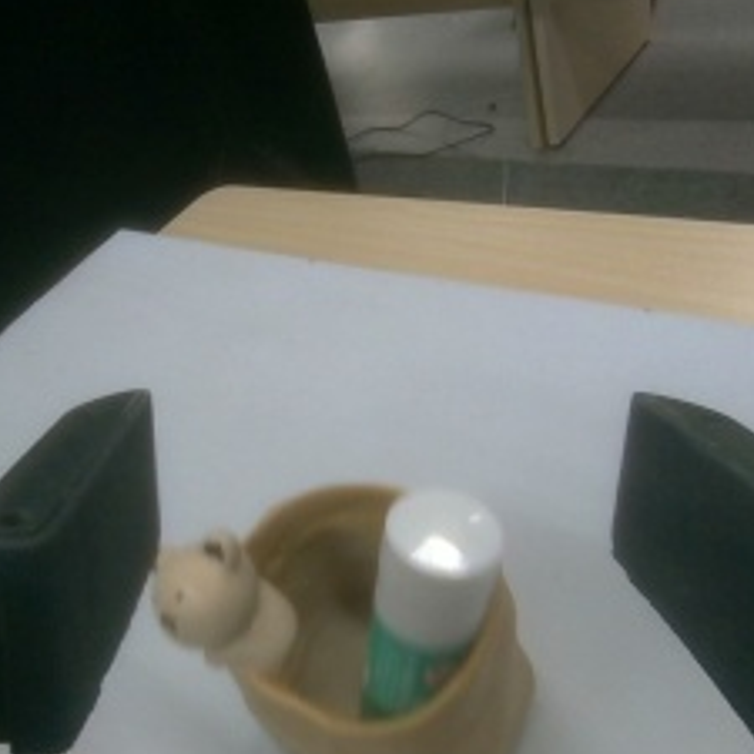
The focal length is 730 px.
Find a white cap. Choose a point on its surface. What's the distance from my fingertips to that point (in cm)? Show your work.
Where the fingertips would meet: pixel (378, 431), depth ≈ 11.2 cm
White cap: pixel (444, 547), depth ≈ 15.8 cm
Forward = object depth - fingertip depth = 15.8 - 11.2 = 4.6 cm
Right of the fingertips ≈ 1.8 cm
Down from the fingertips ≈ 2.8 cm
Total distance = √(forward² + right² + down²) = √(4.6² + 1.8² + 2.8²) = 5.7 cm
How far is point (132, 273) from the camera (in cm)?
50.5
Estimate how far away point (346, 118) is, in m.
2.195
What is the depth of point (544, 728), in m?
0.218
